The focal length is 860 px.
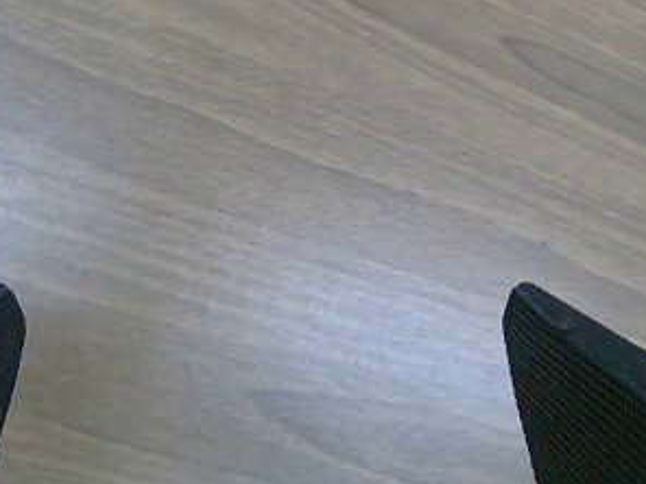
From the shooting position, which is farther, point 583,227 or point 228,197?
point 583,227

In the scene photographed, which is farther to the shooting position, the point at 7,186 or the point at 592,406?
the point at 7,186

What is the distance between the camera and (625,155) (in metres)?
0.329

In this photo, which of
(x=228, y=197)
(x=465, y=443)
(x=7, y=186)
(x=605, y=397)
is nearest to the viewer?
(x=605, y=397)

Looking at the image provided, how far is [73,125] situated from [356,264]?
102 millimetres

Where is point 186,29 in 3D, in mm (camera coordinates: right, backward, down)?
(-44, -271, -69)

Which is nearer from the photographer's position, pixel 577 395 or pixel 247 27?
pixel 577 395

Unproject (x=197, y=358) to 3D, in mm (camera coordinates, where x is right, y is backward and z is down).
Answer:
(-39, -266, 36)

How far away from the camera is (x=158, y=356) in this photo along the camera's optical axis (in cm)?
26.1

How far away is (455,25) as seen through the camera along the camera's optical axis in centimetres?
30.6

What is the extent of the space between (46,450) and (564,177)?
0.202m

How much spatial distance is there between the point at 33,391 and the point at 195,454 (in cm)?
5.2

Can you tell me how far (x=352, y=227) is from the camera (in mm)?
287

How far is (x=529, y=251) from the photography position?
1.020ft

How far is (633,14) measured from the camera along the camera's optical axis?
0.336m

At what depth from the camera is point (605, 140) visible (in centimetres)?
32.7

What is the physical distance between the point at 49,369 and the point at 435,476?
0.132 metres

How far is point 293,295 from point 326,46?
0.085 m

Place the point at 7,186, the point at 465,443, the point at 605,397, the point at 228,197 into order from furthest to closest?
the point at 465,443 > the point at 228,197 > the point at 7,186 > the point at 605,397

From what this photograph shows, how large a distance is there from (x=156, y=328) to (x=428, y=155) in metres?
0.111

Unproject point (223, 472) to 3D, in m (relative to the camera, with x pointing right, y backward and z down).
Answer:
(-0.031, -0.267, 0.071)

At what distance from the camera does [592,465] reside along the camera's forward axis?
11.0 centimetres

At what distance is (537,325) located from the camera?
0.436 ft
